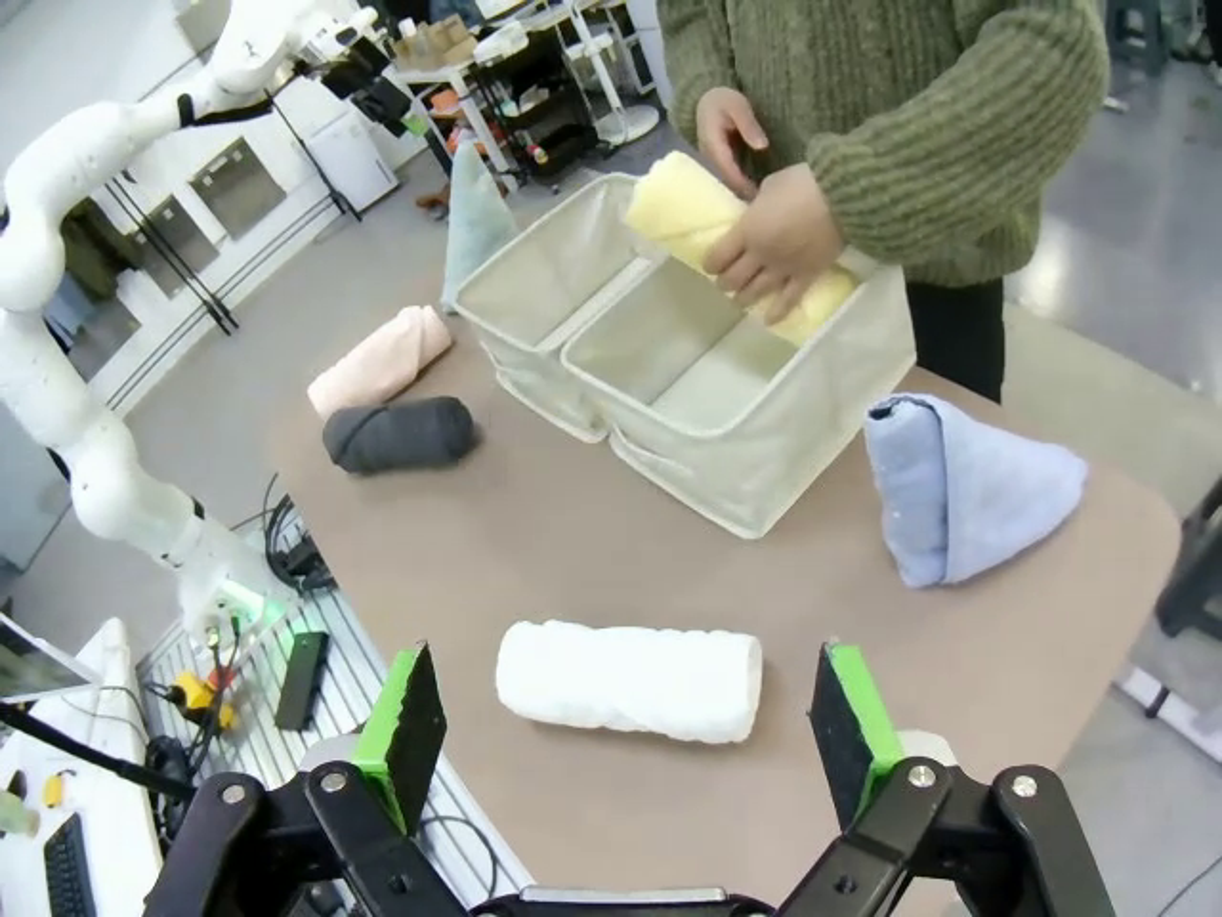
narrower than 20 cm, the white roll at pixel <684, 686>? yes
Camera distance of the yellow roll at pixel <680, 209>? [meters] ~0.536 m
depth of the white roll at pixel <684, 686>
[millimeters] ~474 mm
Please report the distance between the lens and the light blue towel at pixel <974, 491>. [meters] ~0.446 m
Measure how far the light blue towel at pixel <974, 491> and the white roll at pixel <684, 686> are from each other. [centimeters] ~25.0 cm
